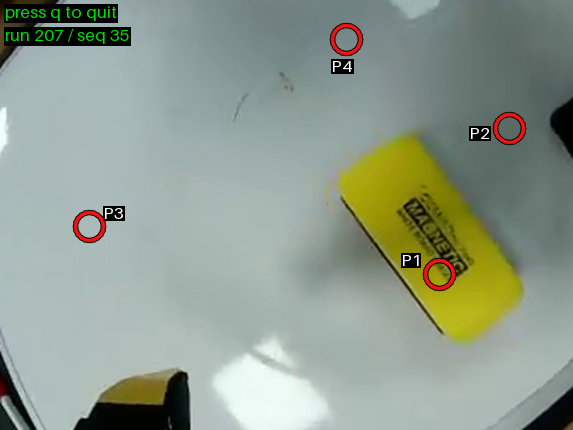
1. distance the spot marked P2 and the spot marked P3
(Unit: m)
0.305
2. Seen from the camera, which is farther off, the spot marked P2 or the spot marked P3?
spot marked P3
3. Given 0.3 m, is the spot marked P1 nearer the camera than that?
Yes.
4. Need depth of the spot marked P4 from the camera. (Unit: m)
0.221
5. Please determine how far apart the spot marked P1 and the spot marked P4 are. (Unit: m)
0.164
